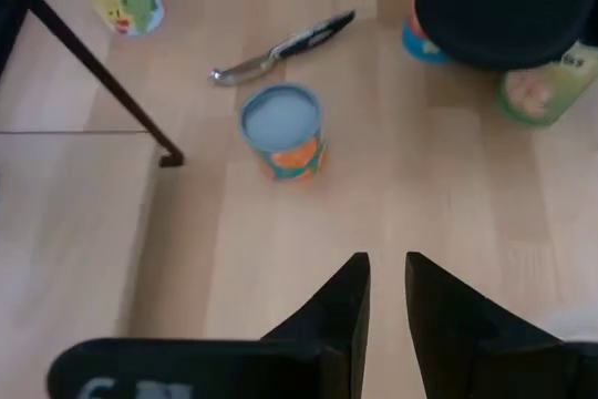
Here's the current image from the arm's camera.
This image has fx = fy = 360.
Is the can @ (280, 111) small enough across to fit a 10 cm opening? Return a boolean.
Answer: True
